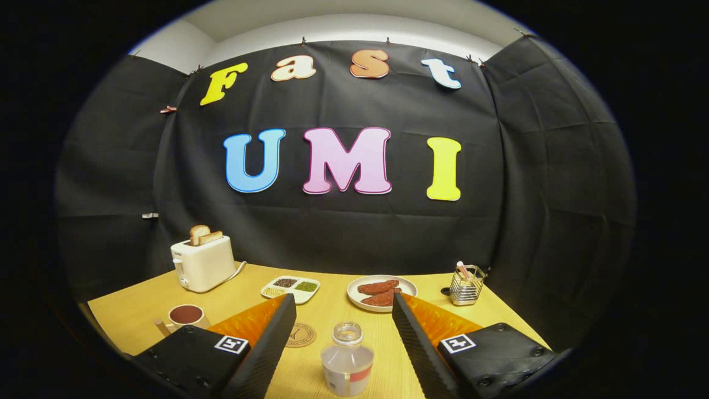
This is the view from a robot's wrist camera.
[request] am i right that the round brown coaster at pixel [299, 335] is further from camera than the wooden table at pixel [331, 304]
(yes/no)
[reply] No
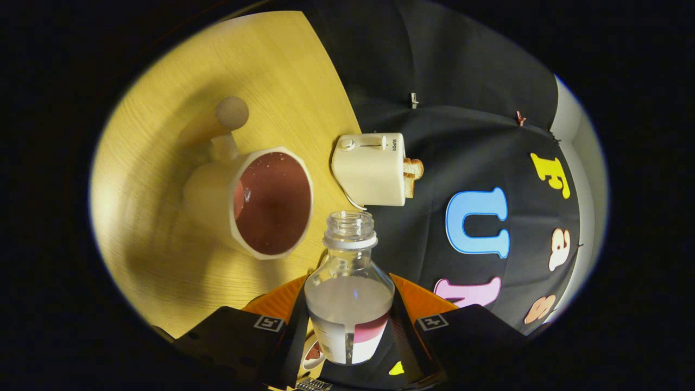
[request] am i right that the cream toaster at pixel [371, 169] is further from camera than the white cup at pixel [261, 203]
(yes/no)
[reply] Yes
